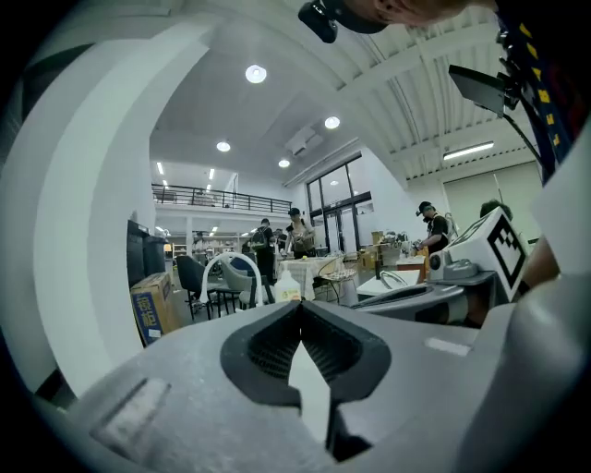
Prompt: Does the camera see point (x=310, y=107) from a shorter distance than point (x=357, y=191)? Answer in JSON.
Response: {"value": true}

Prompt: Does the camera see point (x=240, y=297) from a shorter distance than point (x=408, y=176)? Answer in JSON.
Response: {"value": true}

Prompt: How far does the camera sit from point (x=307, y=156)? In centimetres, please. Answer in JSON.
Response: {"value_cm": 589}

